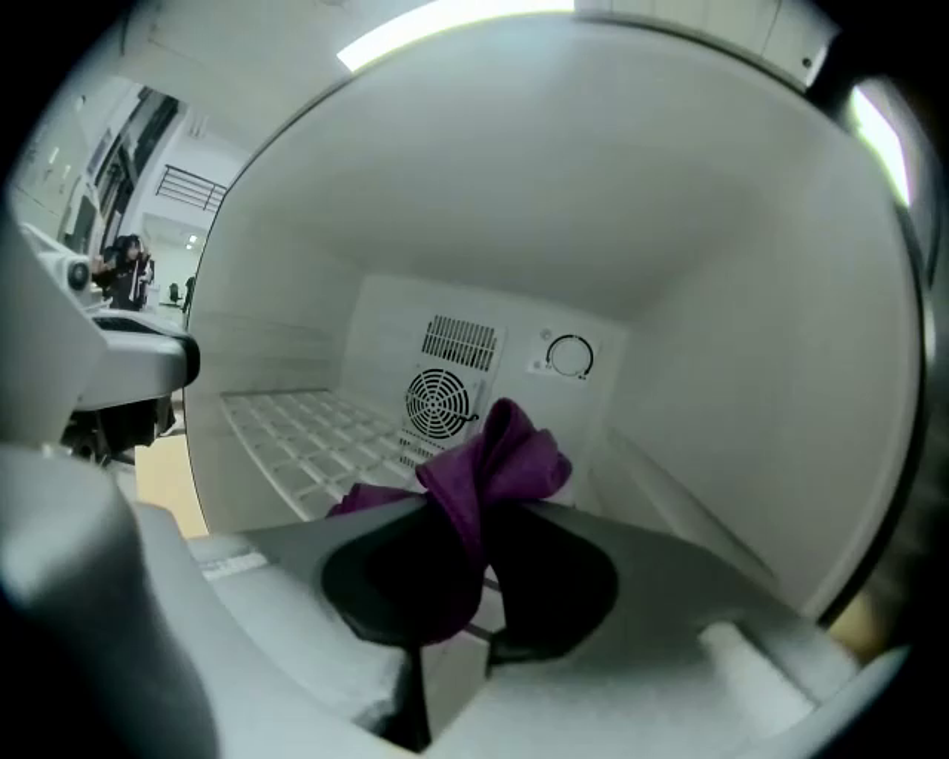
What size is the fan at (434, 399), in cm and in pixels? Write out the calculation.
Real size ≈ 8.3 cm
Opposite edges: (417, 374), (457, 433)
Size in the image = √((457 - 417)² + (433 - 374)²) = 71 px
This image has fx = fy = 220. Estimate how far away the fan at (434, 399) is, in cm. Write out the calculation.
Depth = focal length × real size / size in the image = 220 × 8.3 / 71 = 25.7 cm
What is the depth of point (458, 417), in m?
0.238
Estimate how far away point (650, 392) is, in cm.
12.2
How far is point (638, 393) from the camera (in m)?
0.140
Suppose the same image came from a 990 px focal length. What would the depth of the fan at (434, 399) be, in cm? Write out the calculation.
Depth = focal length × real size / size in the image = 990 × 8.3 / 71 = 115.7 cm
